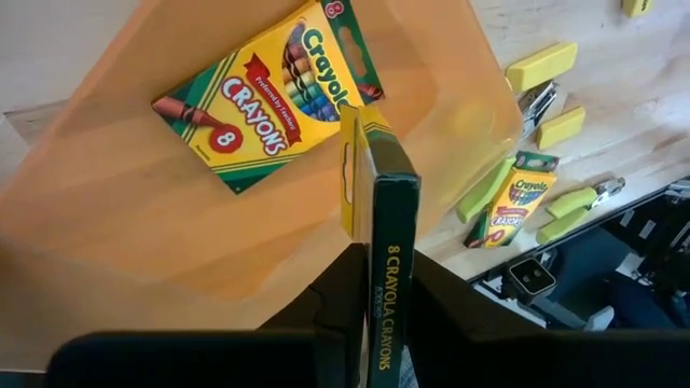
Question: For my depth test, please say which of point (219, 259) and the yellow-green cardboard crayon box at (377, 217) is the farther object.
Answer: Point (219, 259).

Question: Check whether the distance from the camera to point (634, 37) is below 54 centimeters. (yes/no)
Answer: Yes.

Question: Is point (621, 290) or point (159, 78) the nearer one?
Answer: Point (159, 78).

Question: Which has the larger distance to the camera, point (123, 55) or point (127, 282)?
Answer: Point (127, 282).

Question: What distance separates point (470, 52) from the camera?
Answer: Roughly 23.8 centimeters.

